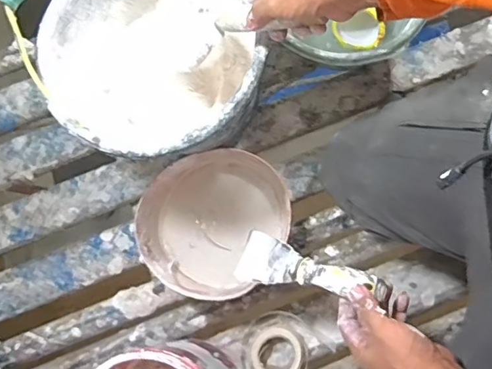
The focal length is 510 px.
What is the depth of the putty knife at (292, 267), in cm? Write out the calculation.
Opposite edges: (244, 248), (387, 304)
Physical span across the view: about 18.1 cm
Apparent span = sqrt((387 - 244)^2 + (304 - 248)^2) = 154 px
Distance = focal length * physical span / apparent span = 510 * 18.1 / 154 = 59.9 cm
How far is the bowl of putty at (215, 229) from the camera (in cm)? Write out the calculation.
Opposite edges: (134, 221), (291, 221)
Physical span across the view: about 23.2 cm
Apparent span = 291 - 134 = 157 px
Distance = focal length * physical span / apparent span = 510 * 23.2 / 157 = 75.4 cm
